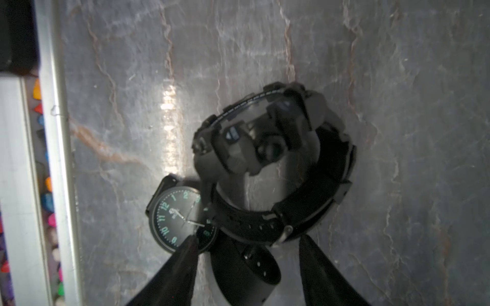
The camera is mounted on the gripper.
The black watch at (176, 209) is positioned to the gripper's left.
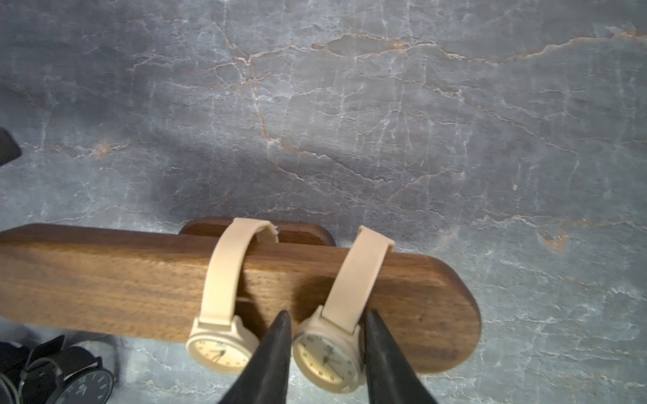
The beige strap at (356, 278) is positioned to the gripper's right.
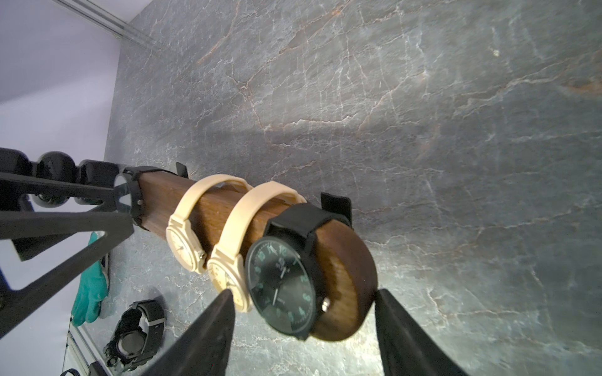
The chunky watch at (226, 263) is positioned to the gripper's left.
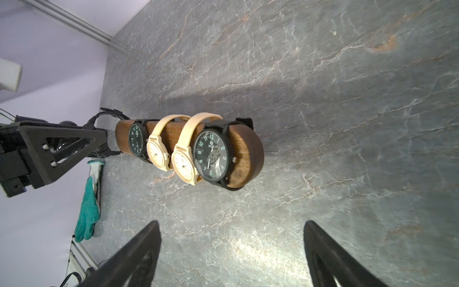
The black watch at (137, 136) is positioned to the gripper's left.
